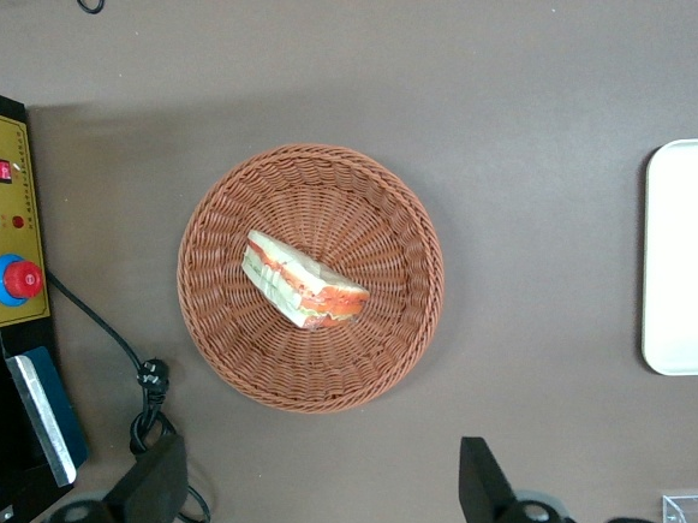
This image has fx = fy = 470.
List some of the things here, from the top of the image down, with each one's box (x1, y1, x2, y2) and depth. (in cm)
brown wicker basket: [178, 144, 443, 412]; 53.6 cm
sandwich: [241, 230, 369, 328]; 43.7 cm

